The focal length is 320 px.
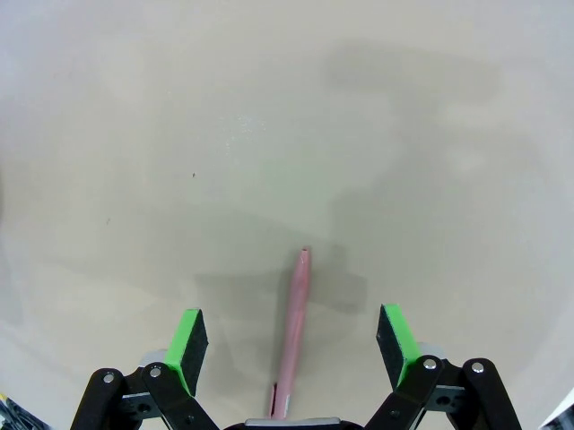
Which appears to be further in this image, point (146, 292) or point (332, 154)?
point (146, 292)

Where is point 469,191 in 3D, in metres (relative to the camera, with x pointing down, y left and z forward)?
(-0.016, -0.085, 0.136)

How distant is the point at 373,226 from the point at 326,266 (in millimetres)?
30

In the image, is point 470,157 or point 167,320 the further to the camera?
point 167,320

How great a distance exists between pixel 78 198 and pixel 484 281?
0.231 metres

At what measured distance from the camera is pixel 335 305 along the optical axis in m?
0.165

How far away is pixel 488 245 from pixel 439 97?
7.8cm

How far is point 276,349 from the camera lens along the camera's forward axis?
0.590 ft

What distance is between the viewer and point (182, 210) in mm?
156

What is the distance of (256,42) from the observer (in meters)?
0.125

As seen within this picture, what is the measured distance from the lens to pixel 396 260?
152mm

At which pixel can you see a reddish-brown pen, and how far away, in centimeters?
[294, 330], 16.9 centimeters

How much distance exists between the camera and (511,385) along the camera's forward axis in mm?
177

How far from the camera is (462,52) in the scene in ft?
0.377

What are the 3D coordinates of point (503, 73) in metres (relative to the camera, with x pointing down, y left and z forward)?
(-0.070, -0.099, 0.115)

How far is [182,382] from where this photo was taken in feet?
0.319

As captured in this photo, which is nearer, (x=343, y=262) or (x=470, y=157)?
(x=470, y=157)

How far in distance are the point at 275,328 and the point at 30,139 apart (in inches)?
7.46
